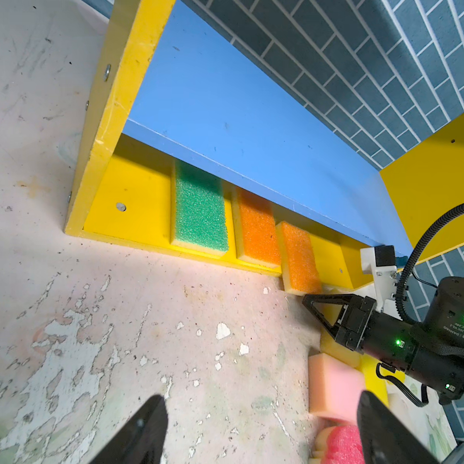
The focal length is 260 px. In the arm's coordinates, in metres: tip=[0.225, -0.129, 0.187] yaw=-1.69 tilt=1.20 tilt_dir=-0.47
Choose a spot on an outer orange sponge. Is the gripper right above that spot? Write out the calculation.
Outer orange sponge: pixel (299, 259)
Where the gripper would land: (104, 428)
Error right in the picture ≈ 0.210 m
Error up in the picture ≈ 0.214 m
Picture right, in the arm's axes = (cos(yaw), sin(yaw)) = (cos(-1.69), sin(-1.69)) = (-0.119, -0.993)
Picture up, in the arm's axes = (-sin(yaw), cos(yaw)) = (0.993, -0.119)
Move = error right * picture right + error up * picture up = 0.210 * (-0.119, -0.993) + 0.214 * (0.993, -0.119) = (0.188, -0.234) m
Target = tip + move = (0.225, -0.129) + (0.188, -0.234) = (0.413, -0.363) m
Length of the move = sqrt(0.188^2 + (-0.234)^2) = 0.300 m
Lined up (within 0.02 m)? 0.300 >= 0.02, so no
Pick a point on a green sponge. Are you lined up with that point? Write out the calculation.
Green sponge: pixel (199, 205)
Where the gripper would land: (104, 428)
Error right in the picture ≈ 0.032 m
Error up in the picture ≈ 0.218 m
Picture right, in the arm's axes = (cos(yaw), sin(yaw)) = (cos(-1.69), sin(-1.69)) = (-0.119, -0.993)
Picture up, in the arm's axes = (-sin(yaw), cos(yaw)) = (0.993, -0.119)
Move = error right * picture right + error up * picture up = 0.032 * (-0.119, -0.993) + 0.218 * (0.993, -0.119) = (0.213, -0.058) m
Target = tip + move = (0.225, -0.129) + (0.213, -0.058) = (0.438, -0.187) m
Length of the move = sqrt(0.213^2 + (-0.058)^2) = 0.221 m
Lined up (within 0.02 m)? 0.221 >= 0.02, so no
